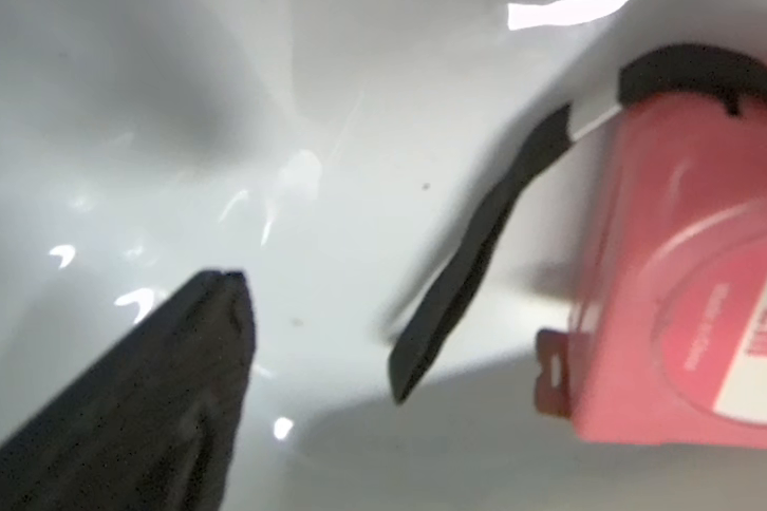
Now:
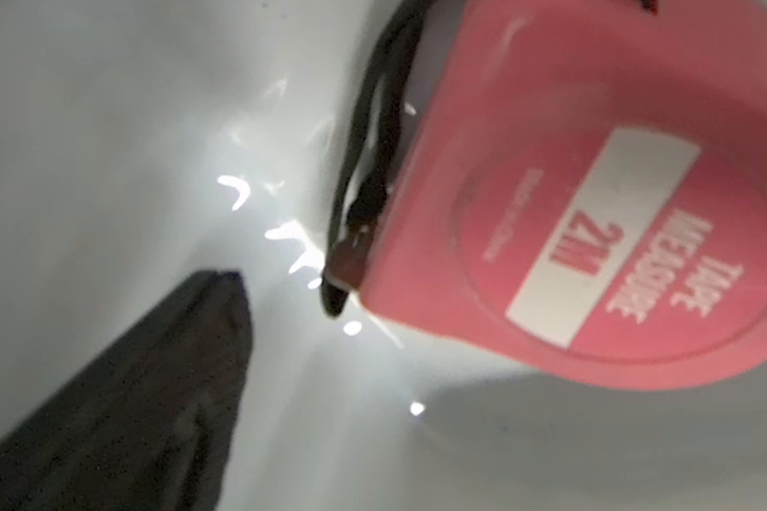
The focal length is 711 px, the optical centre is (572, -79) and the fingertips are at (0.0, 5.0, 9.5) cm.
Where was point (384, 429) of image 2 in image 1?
[262, 453]
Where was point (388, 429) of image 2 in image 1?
[266, 453]
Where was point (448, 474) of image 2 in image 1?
[326, 493]
